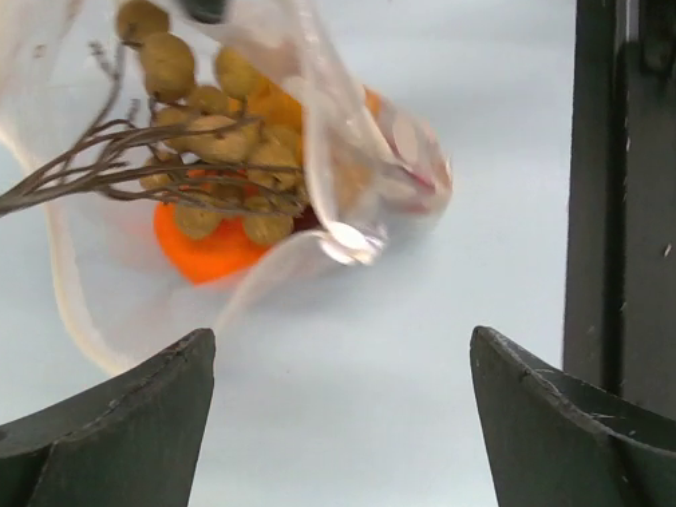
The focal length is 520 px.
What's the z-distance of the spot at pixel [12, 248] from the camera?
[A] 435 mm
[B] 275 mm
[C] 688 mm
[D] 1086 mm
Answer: A
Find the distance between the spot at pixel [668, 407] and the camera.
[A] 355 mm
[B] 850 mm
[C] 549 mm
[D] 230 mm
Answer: A
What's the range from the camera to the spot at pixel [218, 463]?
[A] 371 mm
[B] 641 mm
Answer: A
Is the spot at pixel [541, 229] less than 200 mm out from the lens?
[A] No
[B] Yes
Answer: A
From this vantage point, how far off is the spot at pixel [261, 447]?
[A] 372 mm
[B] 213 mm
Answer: A
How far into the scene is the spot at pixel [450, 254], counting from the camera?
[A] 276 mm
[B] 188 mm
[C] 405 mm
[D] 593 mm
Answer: C
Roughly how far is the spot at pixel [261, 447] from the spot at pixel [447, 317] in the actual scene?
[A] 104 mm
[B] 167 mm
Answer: B
